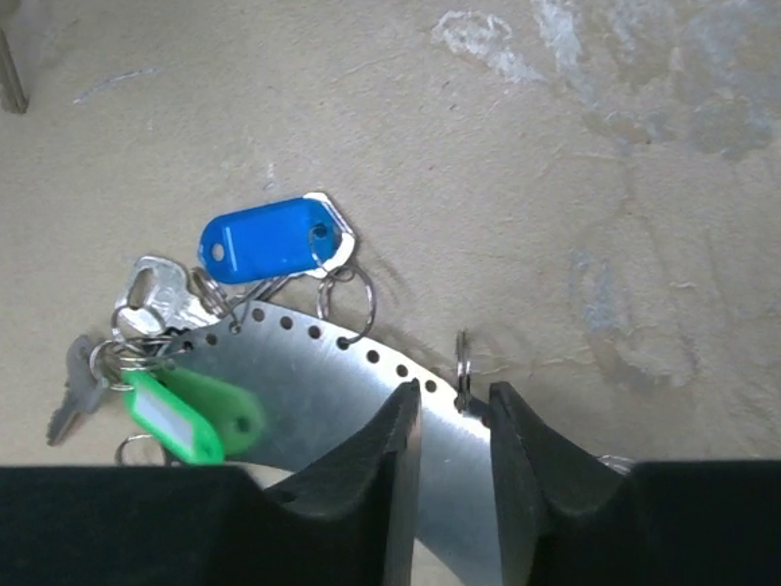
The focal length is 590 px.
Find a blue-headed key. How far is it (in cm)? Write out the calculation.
Location: (287, 237)
Edge pixels: (266, 205), (283, 274)
Size in the image = sqrt((283 - 266)**2 + (274 - 205)**2) = 71 px
Real size ~ 2.2 cm
Distance = focal length * real size / size in the image = 590 * 2.2 / 71 = 18.3 cm
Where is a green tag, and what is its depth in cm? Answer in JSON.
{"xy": [160, 411], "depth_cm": 18.4}
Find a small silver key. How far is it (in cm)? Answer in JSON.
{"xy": [85, 388], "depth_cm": 20.8}
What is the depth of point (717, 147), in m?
0.15
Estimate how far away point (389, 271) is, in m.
0.17
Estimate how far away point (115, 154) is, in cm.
19.2
